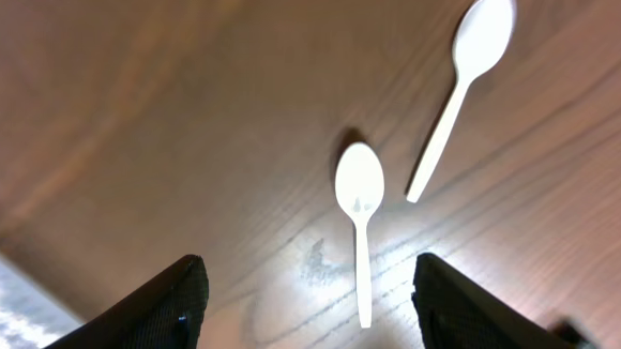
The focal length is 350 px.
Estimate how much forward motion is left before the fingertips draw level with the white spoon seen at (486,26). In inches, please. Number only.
7.7
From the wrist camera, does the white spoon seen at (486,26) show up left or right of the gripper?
right
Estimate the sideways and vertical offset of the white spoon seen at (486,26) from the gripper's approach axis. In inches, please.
right 5.2 / up 2.0
